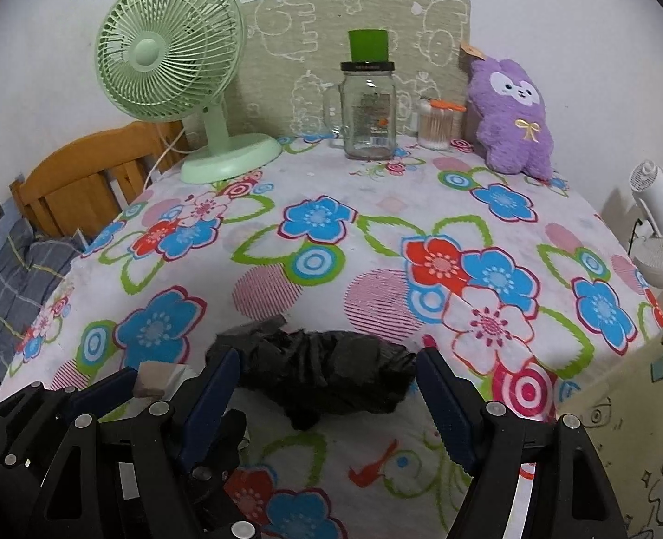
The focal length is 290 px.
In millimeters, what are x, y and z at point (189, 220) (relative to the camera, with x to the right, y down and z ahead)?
(-164, -58, 300)

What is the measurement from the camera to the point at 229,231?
0.889 ft

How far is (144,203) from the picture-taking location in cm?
35.3

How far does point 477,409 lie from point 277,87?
538 millimetres

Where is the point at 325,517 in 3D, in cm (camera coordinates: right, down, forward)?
(-0.2, 11.6, 9.7)

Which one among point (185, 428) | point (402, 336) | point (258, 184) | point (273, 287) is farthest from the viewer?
point (258, 184)

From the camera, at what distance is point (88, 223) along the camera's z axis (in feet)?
2.089

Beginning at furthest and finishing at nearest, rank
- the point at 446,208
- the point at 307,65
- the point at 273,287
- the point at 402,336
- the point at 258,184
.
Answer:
1. the point at 307,65
2. the point at 258,184
3. the point at 446,208
4. the point at 273,287
5. the point at 402,336

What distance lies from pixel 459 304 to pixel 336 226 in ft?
0.432

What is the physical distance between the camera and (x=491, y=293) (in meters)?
0.189

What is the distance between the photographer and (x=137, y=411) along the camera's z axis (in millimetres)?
136

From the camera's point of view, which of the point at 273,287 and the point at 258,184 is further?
the point at 258,184

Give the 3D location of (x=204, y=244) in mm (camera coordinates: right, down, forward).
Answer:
(-124, -25, 260)

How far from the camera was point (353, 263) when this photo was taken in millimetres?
224

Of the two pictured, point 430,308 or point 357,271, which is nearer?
point 430,308

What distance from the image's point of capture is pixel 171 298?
20.9 cm

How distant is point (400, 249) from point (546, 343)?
5.46 inches

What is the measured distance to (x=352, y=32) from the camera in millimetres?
271

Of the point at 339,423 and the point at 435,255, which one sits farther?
the point at 435,255

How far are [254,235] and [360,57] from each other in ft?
0.867

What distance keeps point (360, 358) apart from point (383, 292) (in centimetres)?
8.2

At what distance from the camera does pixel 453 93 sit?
1.319 ft
